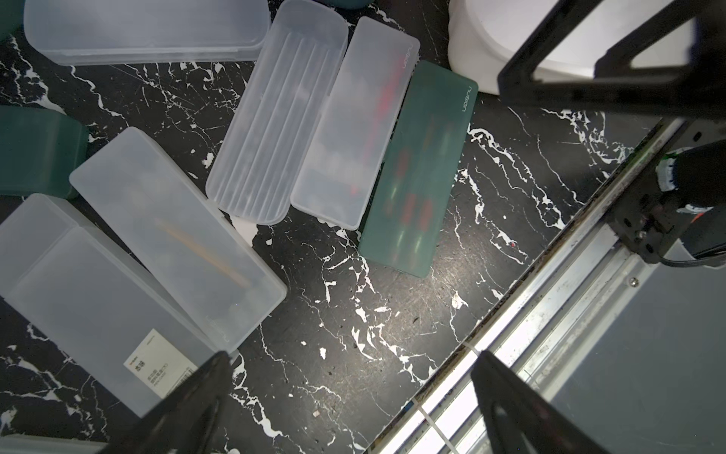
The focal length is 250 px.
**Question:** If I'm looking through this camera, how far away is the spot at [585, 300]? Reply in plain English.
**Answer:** I'd estimate 27.1 centimeters.

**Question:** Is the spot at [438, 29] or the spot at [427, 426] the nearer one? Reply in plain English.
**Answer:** Going with the spot at [427, 426].

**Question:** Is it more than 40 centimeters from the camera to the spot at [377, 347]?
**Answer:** no

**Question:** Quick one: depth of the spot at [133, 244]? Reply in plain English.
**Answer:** About 21.4 centimeters from the camera.

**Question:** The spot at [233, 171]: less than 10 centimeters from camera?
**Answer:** no

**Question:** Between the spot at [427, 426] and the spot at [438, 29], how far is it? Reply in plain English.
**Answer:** Just about 39.6 centimeters.

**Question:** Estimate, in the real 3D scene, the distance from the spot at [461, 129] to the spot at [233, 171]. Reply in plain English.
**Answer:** 22.6 centimeters

